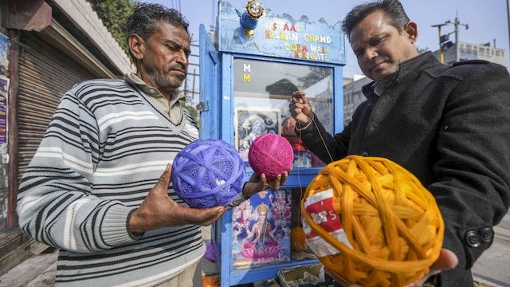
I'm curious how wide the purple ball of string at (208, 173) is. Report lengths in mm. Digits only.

156

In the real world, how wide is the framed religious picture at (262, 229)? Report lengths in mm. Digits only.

287

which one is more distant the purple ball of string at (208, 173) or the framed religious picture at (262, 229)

framed religious picture

